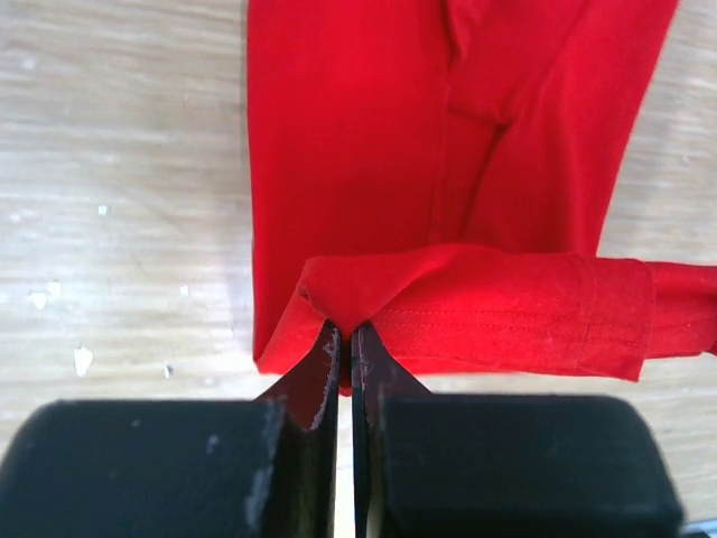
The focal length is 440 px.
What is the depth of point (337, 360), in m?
0.11
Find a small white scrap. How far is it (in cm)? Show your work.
Location: (83, 355)
Edges: (84, 346), (84, 376)
Apparent span = 376 − 346 = 30 px
Physical span ≈ 1.8 cm
Depth = focal length × physical span / apparent span = 440 × 1.8 / 30 = 26.4 cm
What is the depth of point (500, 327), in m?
0.16
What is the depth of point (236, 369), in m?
0.28
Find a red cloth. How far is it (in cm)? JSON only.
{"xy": [437, 140], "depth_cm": 25.2}
